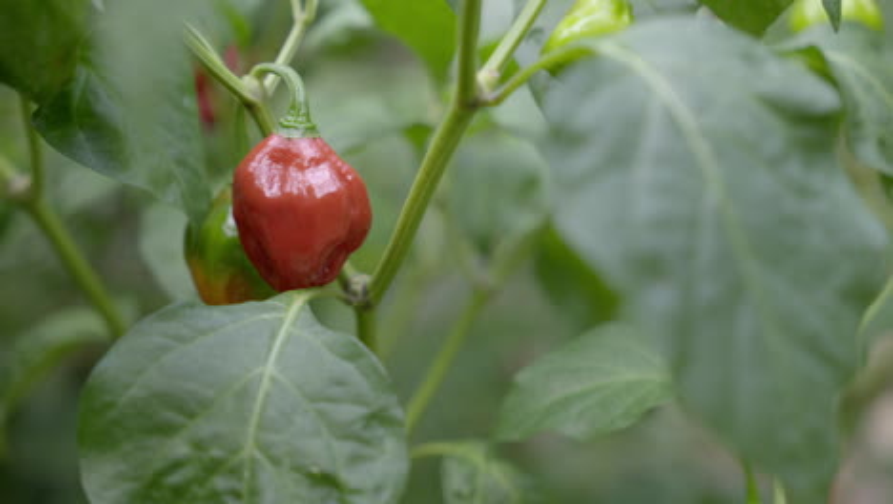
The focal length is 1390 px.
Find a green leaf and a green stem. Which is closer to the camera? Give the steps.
Green leaf: pixel (588, 386), depth ≈ 40.5 cm
Green stem: pixel (418, 199), depth ≈ 33.8 cm
Compare the depths: 33.8 < 40.5
Closer: green stem
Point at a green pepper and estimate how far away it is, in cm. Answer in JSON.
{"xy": [222, 258], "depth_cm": 36.2}
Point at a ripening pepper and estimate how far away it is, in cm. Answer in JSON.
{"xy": [298, 203], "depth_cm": 34.7}
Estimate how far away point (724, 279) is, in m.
0.27
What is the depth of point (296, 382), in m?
0.33
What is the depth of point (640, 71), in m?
0.28
